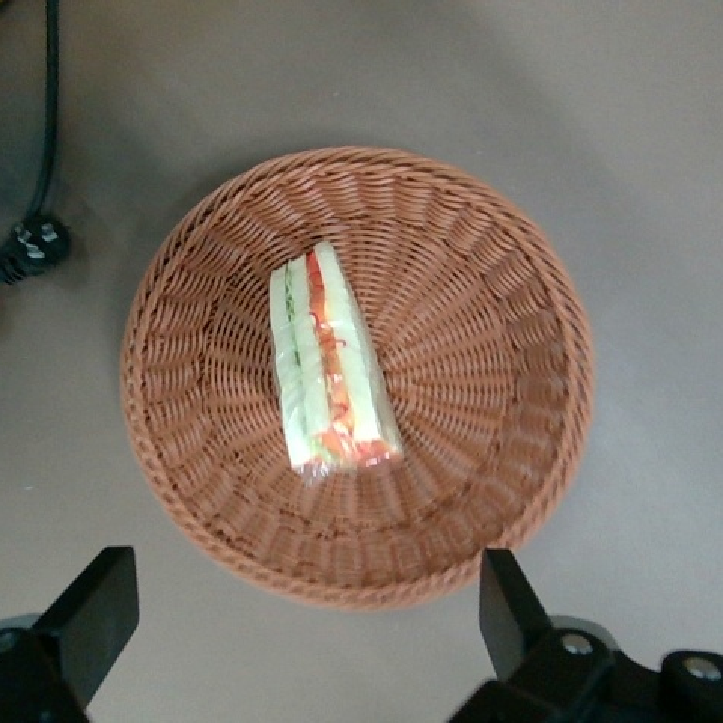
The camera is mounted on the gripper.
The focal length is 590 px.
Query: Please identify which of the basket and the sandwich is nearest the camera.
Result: The sandwich
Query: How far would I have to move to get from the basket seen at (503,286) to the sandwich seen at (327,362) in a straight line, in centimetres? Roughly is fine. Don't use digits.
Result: Fourteen centimetres
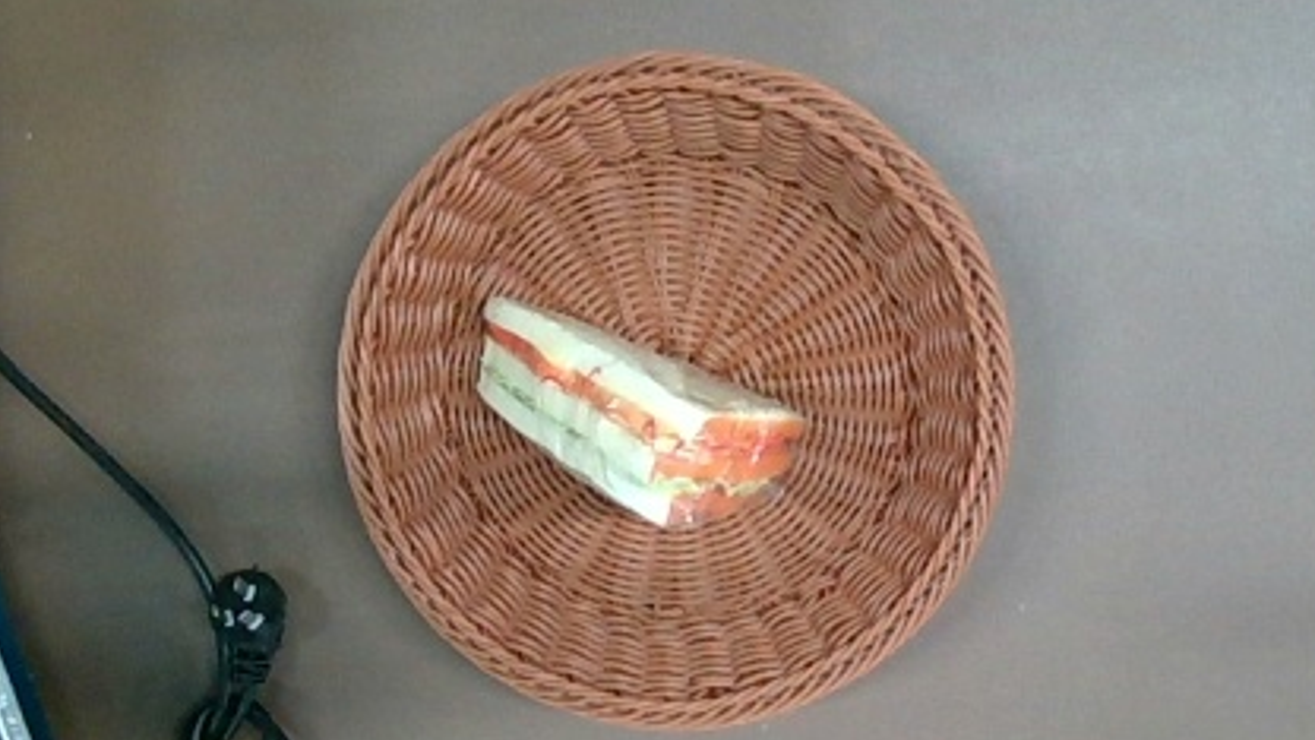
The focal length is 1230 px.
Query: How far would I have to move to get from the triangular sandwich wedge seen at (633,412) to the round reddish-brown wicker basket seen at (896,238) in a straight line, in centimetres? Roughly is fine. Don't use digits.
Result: Fifteen centimetres
